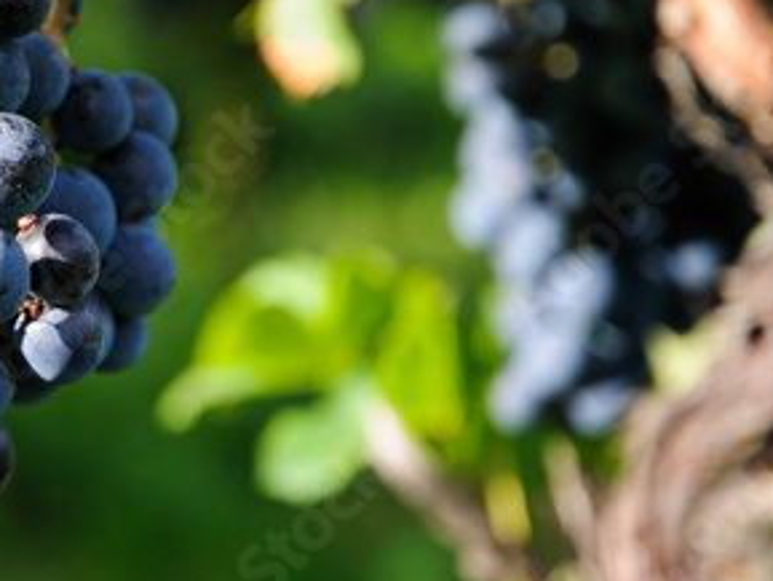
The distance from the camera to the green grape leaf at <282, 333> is 54.5 cm.
